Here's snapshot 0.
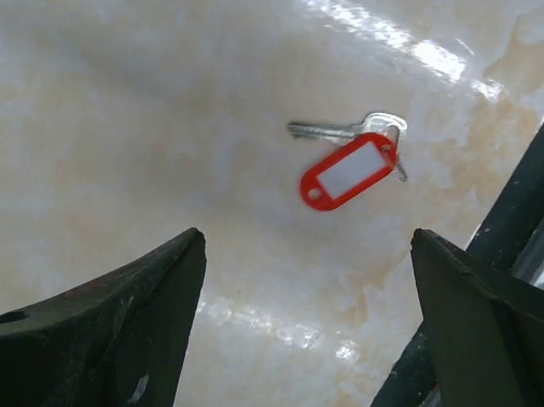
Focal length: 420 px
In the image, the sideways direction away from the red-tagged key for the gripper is left.
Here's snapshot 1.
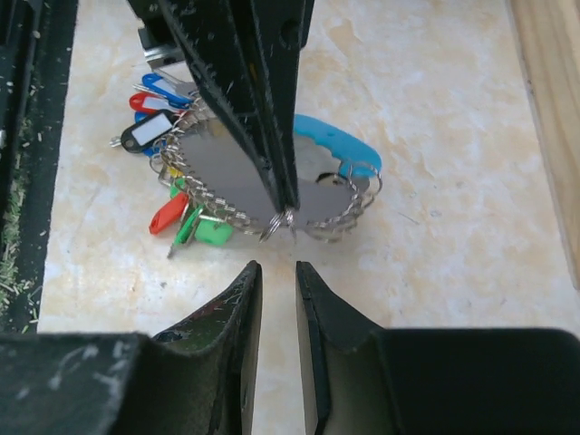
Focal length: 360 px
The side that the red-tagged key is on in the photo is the left.
